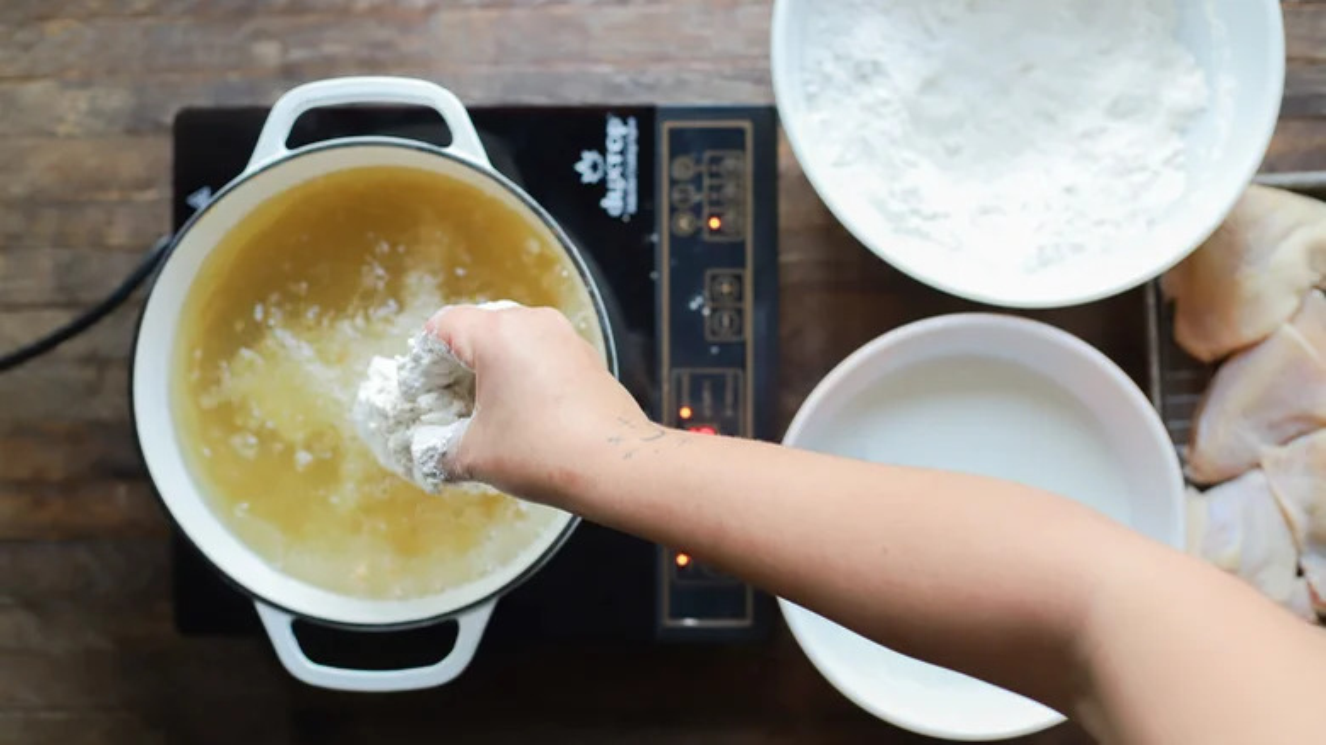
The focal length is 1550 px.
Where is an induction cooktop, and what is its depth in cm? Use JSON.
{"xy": [663, 320], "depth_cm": 82.0}
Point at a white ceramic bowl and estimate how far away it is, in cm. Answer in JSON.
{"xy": [990, 434], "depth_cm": 84.7}
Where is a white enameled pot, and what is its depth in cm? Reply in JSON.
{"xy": [167, 332], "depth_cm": 79.4}
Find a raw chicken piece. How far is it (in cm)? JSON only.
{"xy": [1248, 540], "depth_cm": 82.6}
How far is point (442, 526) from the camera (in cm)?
80.8
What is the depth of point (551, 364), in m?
0.637
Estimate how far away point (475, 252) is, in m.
0.813
